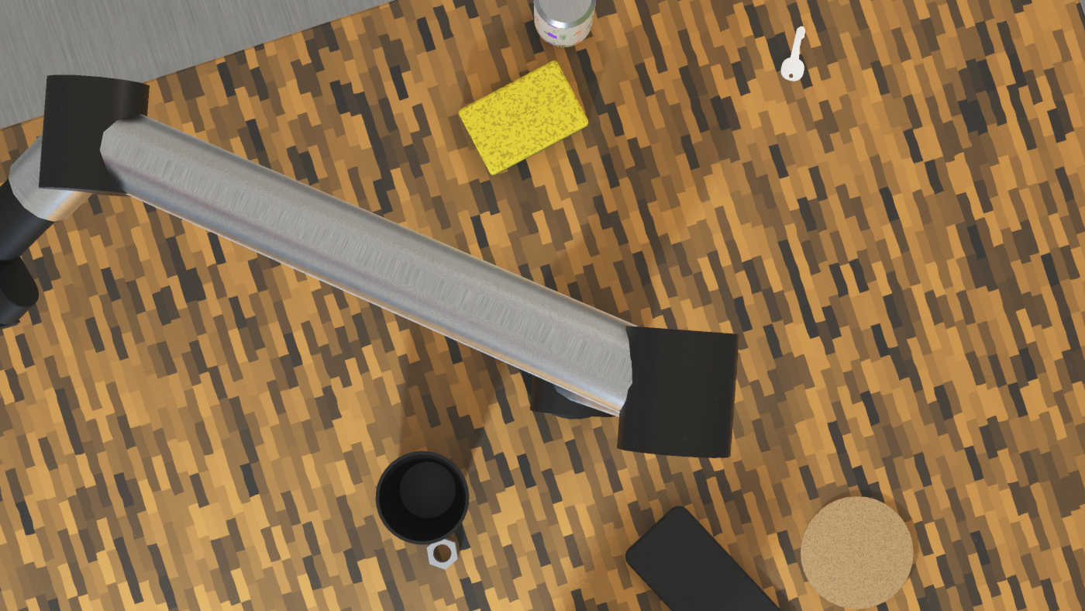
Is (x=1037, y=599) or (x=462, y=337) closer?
(x=462, y=337)

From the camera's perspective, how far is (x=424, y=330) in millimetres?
1880

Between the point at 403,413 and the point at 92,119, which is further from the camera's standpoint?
the point at 403,413

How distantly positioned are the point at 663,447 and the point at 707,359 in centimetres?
6.2

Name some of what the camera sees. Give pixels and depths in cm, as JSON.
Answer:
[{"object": "key", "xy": [793, 60], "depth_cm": 187.9}, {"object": "coaster", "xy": [856, 552], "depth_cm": 187.5}]

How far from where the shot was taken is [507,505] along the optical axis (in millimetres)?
1880

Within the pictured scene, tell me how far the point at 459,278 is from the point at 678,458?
569mm

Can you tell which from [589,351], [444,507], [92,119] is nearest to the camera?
[589,351]

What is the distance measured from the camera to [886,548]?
1875 mm

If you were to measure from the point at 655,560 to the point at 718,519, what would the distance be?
69 mm

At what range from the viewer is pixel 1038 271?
6.170ft

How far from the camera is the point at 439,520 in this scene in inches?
73.02

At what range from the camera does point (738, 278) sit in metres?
1.88

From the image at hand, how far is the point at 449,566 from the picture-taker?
73.99 inches

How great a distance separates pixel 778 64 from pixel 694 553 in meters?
0.45

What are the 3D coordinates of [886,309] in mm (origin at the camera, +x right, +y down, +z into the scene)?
(311, 4, 1881)

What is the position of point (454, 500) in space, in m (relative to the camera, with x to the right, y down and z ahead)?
(-0.079, 0.176, 1.870)

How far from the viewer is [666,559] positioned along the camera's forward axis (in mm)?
1871
